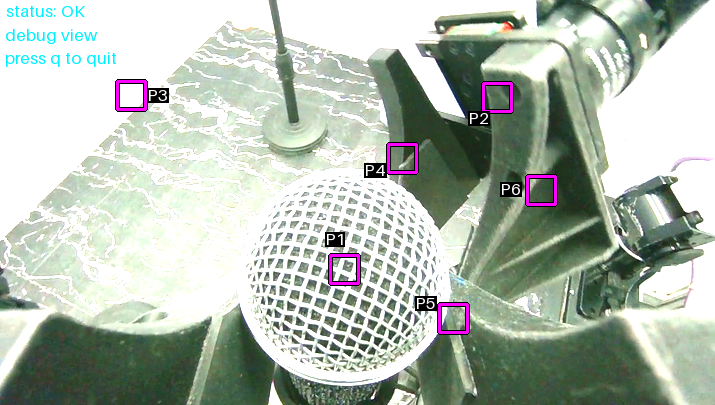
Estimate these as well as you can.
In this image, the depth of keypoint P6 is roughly 14.4cm.
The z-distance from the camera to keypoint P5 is 7.4cm.
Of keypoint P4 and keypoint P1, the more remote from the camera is keypoint P4.
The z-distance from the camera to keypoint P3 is 62.0cm.
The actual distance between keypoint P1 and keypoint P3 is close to 69.1cm.
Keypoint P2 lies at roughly 12.1cm from the camera.
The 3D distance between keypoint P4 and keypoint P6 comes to 7.0cm.
